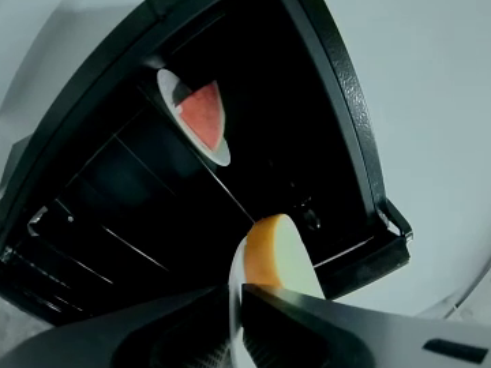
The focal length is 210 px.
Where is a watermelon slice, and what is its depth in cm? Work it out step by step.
Location: (201, 112)
Opposite edges: (192, 92), (223, 133)
Size in pixels = sqrt((223 - 192)^2 + (133 - 92)^2) = 51 px
Physical size ≈ 6.4 cm
Distance = focal length * physical size / size in pixels = 210 * 6.4 / 51 = 26.4 cm
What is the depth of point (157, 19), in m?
0.121
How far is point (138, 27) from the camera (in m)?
0.123
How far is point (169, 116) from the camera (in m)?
0.205
